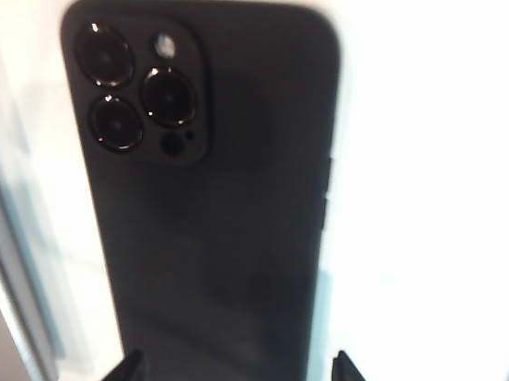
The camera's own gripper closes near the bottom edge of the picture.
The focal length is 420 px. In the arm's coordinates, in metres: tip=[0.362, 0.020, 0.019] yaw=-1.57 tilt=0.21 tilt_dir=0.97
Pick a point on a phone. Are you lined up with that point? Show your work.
Phone: pixel (213, 234)
Spot straight below the gripper: (281, 259)
Offset right in the picture: about -0.022 m
Offset up in the picture: about 0.008 m
Picture right, in the arm's axes = (cos(yaw), sin(yaw)) = (cos(-1.57), sin(-1.57)) = (0.001, -1.000)
Picture up, in the arm's axes = (-sin(yaw), cos(yaw)) = (1.000, 0.001)
Move = offset right * picture right + offset up * picture up = -0.022 * (0.001, -1.000) + 0.008 * (1.000, 0.001) = (0.008, 0.022) m
New position = tip + move = (0.362, 0.020) + (0.008, 0.022) = (0.370, 0.042) m
Length of the move = sqrt(0.008^2 + 0.022^2) = 0.023 m
Lined up (within 0.02 m)? 0.023 >= 0.02, so no
